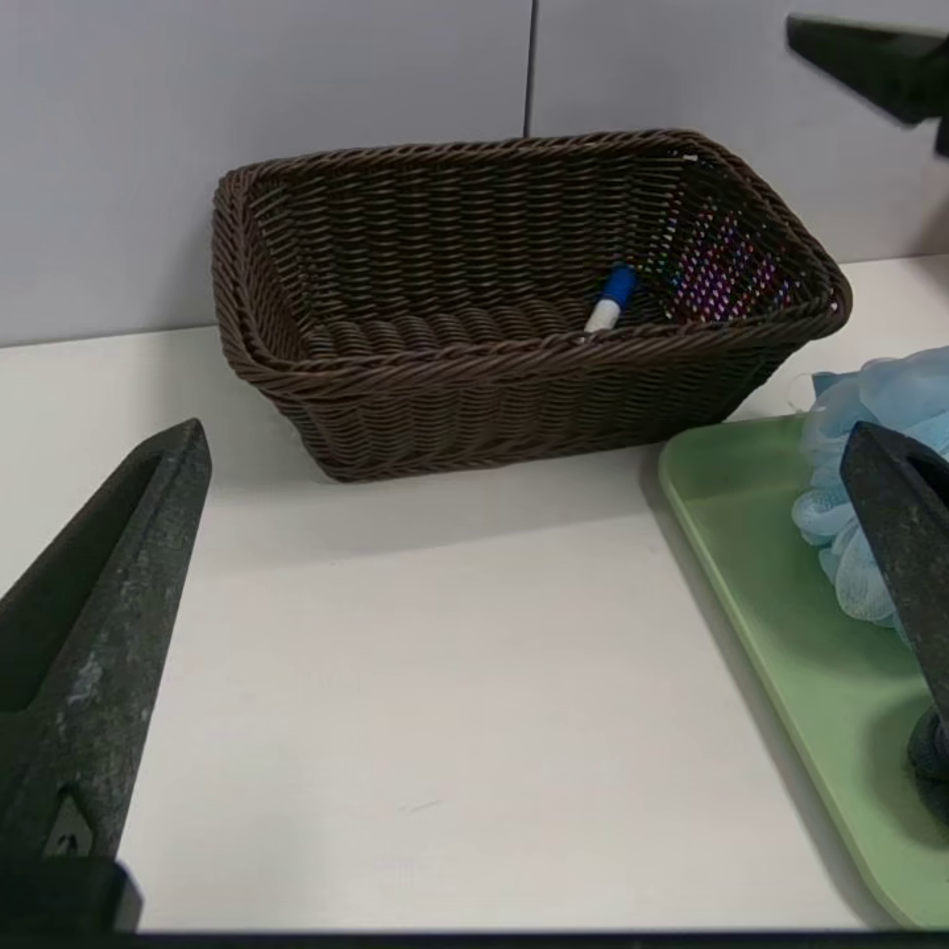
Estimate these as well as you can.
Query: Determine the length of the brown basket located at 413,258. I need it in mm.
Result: about 295 mm
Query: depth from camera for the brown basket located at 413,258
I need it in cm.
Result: about 52.3 cm
